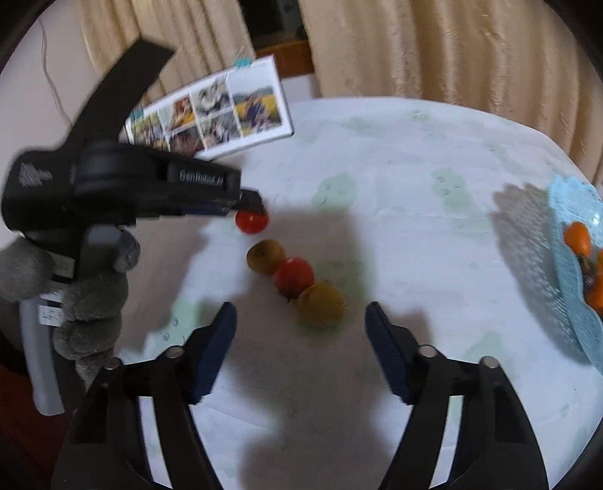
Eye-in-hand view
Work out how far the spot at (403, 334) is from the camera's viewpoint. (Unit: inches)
3.3 in.
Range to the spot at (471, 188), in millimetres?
190 mm.
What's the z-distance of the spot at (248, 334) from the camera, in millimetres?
146 mm.
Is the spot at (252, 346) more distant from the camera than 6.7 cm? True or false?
True.
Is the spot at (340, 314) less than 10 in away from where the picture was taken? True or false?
True.
